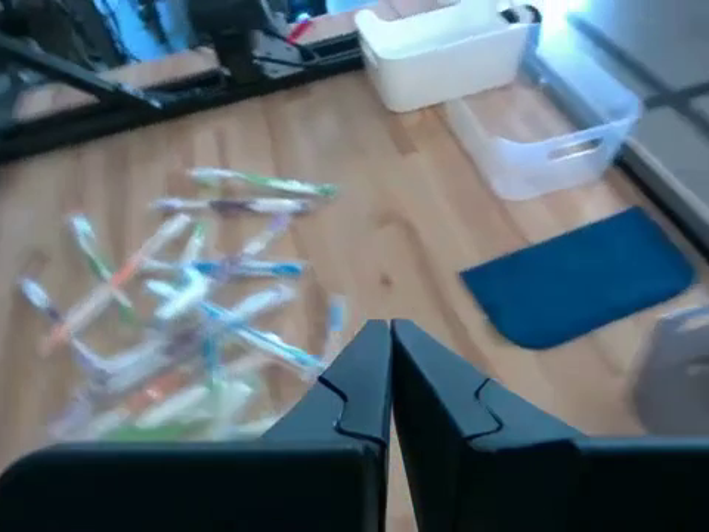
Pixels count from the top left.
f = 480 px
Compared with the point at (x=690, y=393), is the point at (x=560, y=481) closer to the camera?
yes

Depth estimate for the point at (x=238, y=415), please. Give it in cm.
about 39 cm

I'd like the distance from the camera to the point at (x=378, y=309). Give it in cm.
about 44 cm

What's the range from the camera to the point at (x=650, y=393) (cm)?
about 34 cm

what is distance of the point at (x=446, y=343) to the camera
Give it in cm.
about 41 cm

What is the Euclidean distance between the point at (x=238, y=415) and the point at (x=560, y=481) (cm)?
about 38 cm

